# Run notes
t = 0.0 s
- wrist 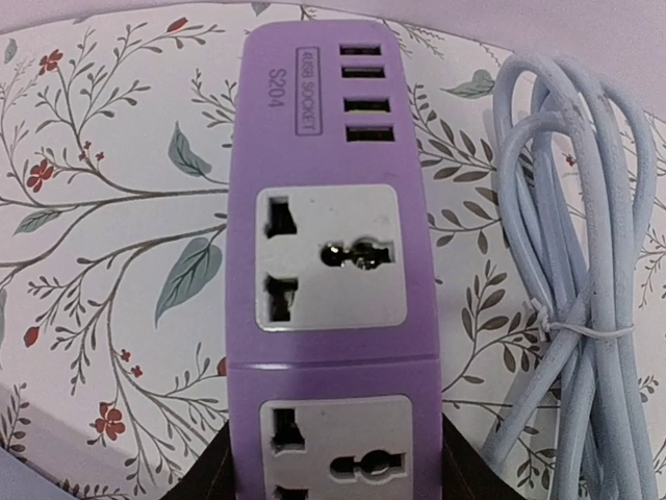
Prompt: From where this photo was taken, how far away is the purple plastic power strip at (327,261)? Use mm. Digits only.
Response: 79

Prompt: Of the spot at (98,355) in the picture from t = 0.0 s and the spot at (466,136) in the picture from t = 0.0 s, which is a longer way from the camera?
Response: spot at (466,136) in the picture from t = 0.0 s

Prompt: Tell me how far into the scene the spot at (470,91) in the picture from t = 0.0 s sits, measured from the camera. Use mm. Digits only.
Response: 132

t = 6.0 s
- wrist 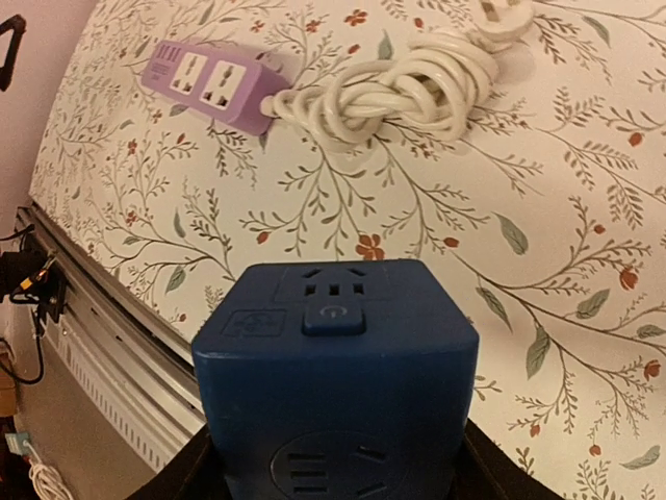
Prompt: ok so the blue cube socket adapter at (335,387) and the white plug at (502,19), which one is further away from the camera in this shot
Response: white plug

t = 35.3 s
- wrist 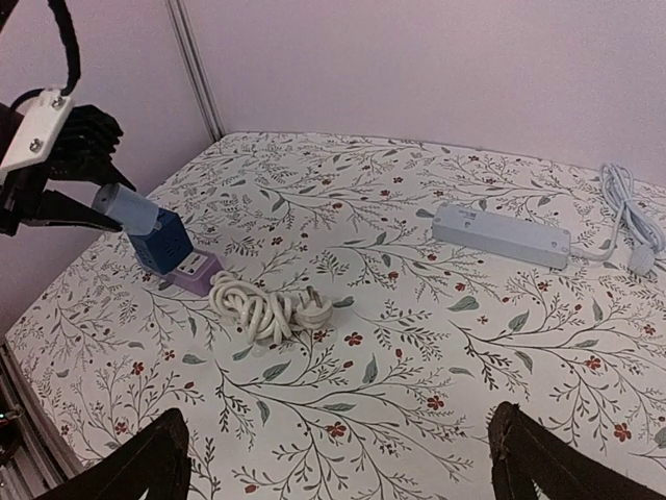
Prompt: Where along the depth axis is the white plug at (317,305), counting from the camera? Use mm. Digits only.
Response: 330

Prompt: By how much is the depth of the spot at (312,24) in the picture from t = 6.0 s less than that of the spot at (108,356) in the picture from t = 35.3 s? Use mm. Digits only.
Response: 138

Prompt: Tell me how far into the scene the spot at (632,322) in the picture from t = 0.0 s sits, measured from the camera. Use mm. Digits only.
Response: 77

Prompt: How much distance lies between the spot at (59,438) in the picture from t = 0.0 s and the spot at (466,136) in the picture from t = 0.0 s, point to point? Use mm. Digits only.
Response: 193

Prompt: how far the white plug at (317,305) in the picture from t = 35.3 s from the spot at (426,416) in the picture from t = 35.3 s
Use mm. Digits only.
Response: 141

